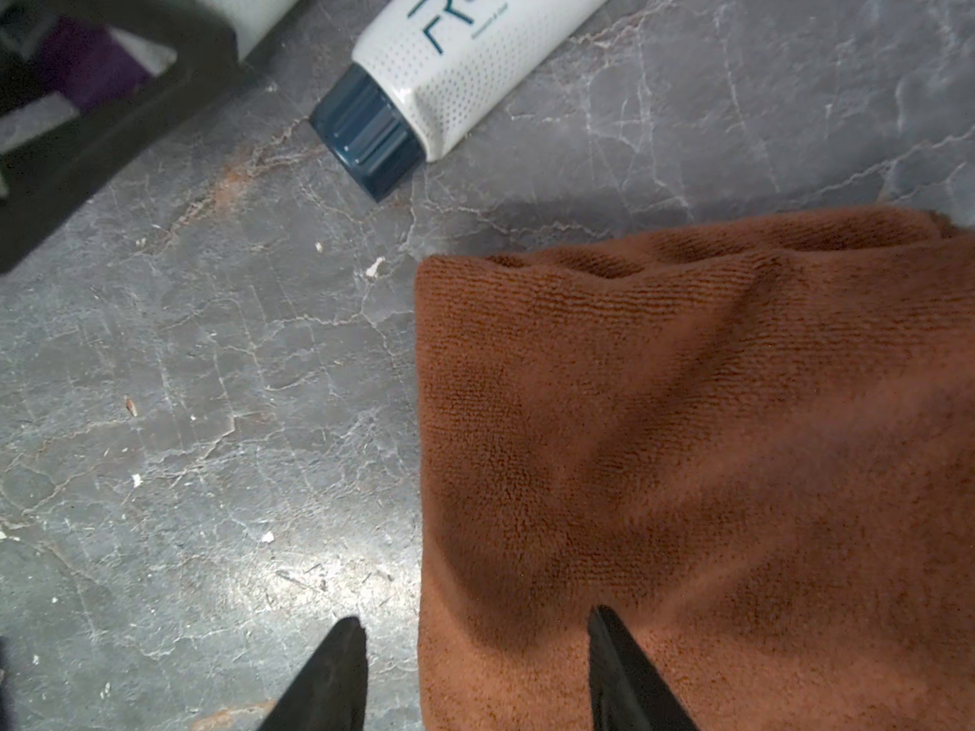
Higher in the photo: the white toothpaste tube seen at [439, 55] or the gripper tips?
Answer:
The white toothpaste tube seen at [439, 55] is higher in the photo.
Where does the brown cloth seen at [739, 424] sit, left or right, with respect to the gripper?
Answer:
Right.
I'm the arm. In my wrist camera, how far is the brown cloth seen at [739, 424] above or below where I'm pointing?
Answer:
3.2 centimeters up in the wrist view.
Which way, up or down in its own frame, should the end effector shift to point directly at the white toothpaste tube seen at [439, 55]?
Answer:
Shift up.
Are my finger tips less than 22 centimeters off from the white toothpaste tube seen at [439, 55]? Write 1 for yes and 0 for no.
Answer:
1
